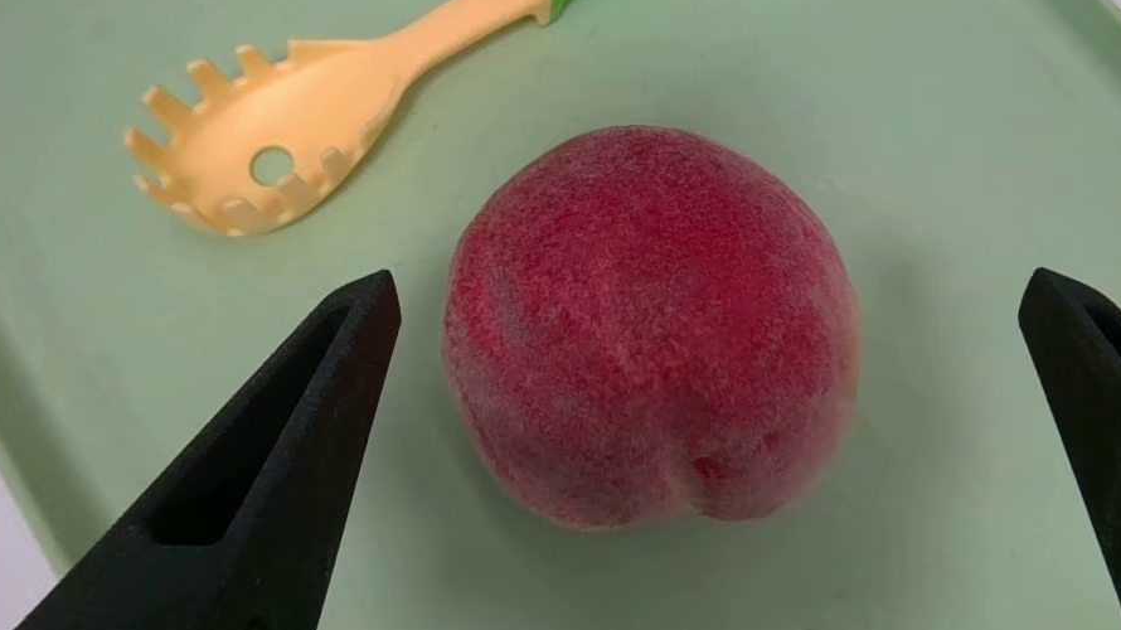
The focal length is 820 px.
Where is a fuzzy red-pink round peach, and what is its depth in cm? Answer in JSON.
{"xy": [649, 347], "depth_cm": 10.7}
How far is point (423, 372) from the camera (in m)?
0.176
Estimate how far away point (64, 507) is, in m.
0.160
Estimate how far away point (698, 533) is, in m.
0.171
